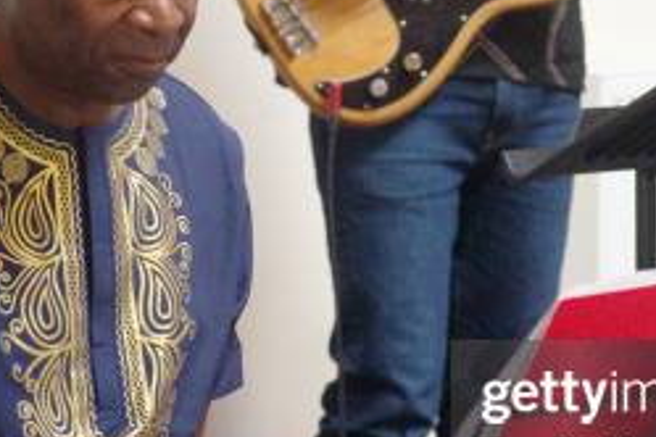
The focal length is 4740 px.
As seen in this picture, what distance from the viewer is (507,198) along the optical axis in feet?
19.4

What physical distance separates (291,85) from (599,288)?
2.86 metres

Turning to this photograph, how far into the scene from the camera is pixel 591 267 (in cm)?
886

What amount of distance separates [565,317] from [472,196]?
3.07 metres

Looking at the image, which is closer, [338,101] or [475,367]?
[475,367]

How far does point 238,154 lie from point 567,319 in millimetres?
1376

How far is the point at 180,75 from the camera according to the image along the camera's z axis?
8.03 metres

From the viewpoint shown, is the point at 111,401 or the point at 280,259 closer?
the point at 111,401

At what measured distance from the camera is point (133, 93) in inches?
150

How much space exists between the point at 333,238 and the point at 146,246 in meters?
1.71

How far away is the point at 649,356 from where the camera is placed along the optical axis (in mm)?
3028

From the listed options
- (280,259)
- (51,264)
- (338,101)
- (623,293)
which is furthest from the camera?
(280,259)

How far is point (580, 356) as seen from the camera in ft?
9.68

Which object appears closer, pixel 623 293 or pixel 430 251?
pixel 623 293

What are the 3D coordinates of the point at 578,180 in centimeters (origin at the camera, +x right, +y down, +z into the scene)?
(47, -7, 887)

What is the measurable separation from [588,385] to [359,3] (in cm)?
286

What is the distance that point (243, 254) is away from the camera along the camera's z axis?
166 inches

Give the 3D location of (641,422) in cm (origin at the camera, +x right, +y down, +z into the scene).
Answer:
(20, 13, 307)

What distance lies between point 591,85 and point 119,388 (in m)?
4.93

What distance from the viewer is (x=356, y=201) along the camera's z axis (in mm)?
5798

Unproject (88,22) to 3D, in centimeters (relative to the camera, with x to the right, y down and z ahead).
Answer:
(-19, -15, 372)

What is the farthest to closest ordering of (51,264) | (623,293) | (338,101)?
(338,101)
(51,264)
(623,293)

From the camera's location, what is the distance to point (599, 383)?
2.98 meters
